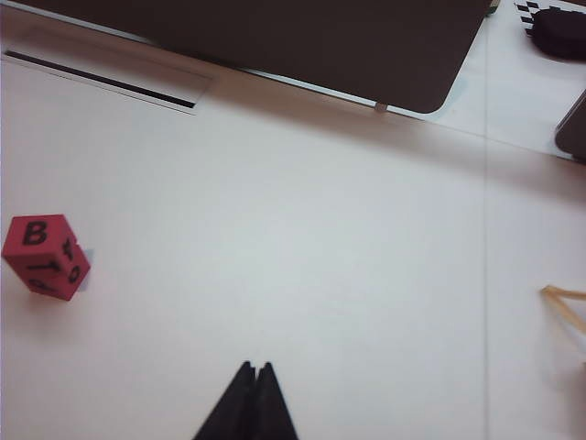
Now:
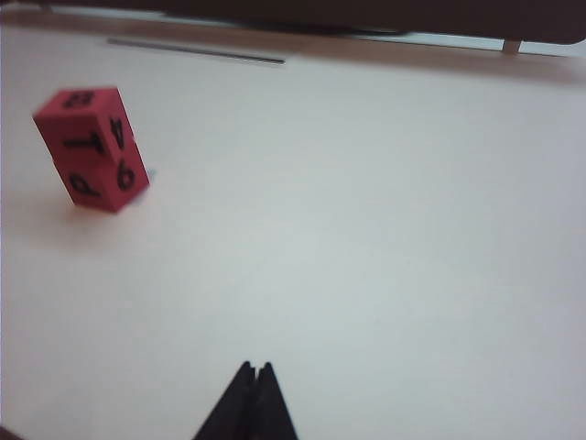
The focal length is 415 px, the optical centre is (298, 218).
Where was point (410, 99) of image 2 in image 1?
[298, 165]
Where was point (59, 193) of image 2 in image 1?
[11, 277]
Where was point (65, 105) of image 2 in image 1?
[25, 241]
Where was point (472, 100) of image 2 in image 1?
[343, 169]
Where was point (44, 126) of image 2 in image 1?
[11, 259]
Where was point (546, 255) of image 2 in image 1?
[366, 325]
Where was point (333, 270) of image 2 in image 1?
[236, 346]
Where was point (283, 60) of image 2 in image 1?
[194, 103]
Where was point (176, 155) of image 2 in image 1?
[107, 230]
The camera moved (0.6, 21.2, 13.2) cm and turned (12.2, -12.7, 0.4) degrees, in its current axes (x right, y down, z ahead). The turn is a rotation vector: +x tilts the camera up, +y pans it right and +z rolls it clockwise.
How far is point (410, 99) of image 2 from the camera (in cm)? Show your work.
Same point in image 1: (298, 165)
Lens distortion: small
Corrected for the turn = (298, 165) rotated by (-12.2, 12.7, -0.4) degrees = (392, 254)
Disparity in y = 254 - 99 = 155 px
Pixels from centre = 254 - 218 = 36 px
Depth = (focal length * move down - pixels from centre * move ahead) / disparity = (415 * 21.2 - 36 * 13.2) / 155 = (8798 - 475.2) / 155 = 8322.8 / 155 = 53.7 cm
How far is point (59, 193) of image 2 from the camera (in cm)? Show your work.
Same point in image 1: (11, 277)
Lens distortion: small
Corrected for the turn = (11, 277) rotated by (-12.2, 12.7, -0.4) degrees = (121, 361)
Disparity in y = 361 - 193 = 168 px
Pixels from centre = 361 - 218 = 143 px
Depth = (focal length * move down - pixels from centre * move ahead) / disparity = (415 * 21.2 - 143 * 13.2) / 168 = (8798 - 1887.6) / 168 = 6910.4 / 168 = 41.1 cm
